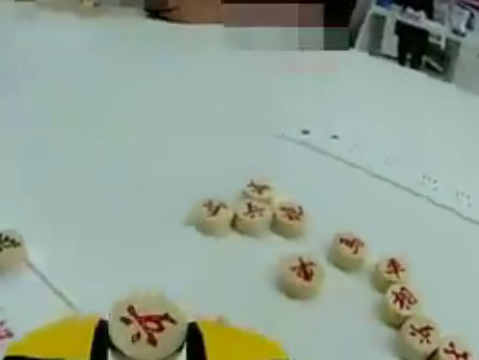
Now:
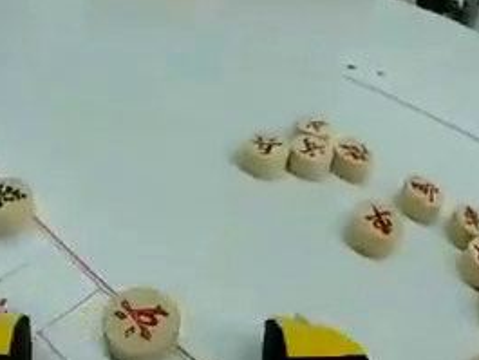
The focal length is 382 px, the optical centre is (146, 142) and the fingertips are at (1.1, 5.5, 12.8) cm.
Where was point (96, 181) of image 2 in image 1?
[76, 235]
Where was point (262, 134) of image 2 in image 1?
[213, 198]
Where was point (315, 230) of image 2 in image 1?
[248, 278]
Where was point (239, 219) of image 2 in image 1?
[188, 268]
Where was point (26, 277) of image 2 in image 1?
[21, 307]
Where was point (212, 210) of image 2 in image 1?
[166, 261]
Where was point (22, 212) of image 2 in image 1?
[17, 257]
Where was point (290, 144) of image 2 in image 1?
[234, 208]
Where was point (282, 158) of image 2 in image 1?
[227, 219]
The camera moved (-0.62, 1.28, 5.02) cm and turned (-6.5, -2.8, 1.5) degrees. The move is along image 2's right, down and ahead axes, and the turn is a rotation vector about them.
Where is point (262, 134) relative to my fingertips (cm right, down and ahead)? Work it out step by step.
Match in image 1: (213, 198)
Lens distortion: too large to triangulate
Estimated depth ≈ 20.9 cm
Right of the camera ≈ 6.6 cm
Down from the camera ≈ -0.4 cm
From the fingertips = (right, down, depth) - fingertips = (6.6, -0.4, 20.9) - (1.1, 5.5, 12.8) = (5.5, -5.9, 8.1) cm
Between the fingers? no
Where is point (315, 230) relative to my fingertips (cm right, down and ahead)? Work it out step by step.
Match in image 1: (248, 278)
Lens distortion: too large to triangulate
Estimated depth ≈ 16.4 cm
Right of the camera ≈ 8.0 cm
Down from the camera ≈ 4.2 cm
From the fingertips = (right, down, depth) - fingertips = (8.0, 4.2, 16.4) - (1.1, 5.5, 12.8) = (6.9, -1.3, 3.6) cm
Between the fingers? no
